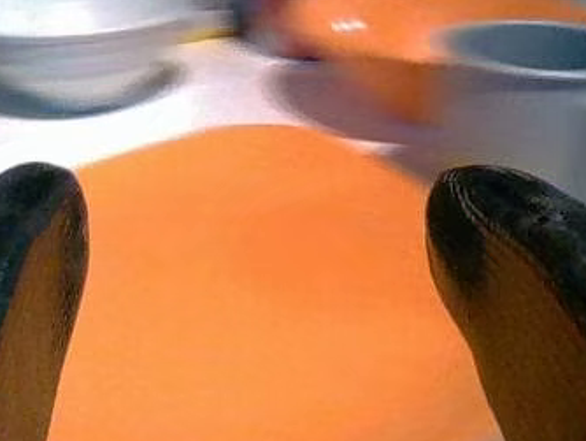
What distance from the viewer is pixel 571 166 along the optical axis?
0.876 feet

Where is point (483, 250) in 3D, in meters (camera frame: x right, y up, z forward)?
(0.022, -0.003, 0.090)

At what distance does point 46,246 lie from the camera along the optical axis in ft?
0.260

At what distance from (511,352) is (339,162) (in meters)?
0.248

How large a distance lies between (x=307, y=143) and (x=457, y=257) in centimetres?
25.5

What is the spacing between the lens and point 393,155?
390 mm

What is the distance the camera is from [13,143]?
397 millimetres

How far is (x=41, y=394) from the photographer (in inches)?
3.19

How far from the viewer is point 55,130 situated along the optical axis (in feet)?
1.353

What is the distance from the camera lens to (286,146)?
347 mm

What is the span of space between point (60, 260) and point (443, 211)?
0.167ft

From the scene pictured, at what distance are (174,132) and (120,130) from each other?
0.033 metres

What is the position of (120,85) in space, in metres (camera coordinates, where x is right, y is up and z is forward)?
(-0.105, 0.082, 0.418)

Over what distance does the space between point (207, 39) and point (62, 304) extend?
1.713ft

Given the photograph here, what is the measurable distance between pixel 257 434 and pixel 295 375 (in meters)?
0.026

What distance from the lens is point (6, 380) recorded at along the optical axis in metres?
0.066

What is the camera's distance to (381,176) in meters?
0.319

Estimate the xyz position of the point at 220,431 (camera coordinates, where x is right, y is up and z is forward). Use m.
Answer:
(-0.020, -0.056, 0.200)
